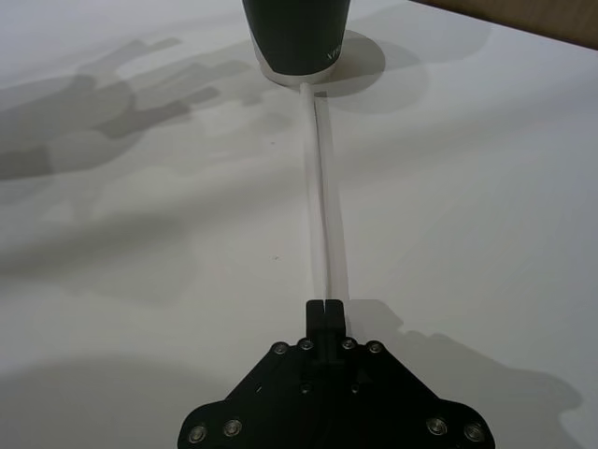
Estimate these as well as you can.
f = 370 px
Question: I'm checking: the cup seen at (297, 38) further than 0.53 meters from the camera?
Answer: No.

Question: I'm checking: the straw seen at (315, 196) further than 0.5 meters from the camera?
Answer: No.

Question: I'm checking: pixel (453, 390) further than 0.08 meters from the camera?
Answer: Yes.

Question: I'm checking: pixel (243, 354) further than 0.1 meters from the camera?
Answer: Yes.

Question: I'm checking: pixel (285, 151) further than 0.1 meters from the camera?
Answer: Yes.

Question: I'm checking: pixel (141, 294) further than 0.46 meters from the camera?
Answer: No.

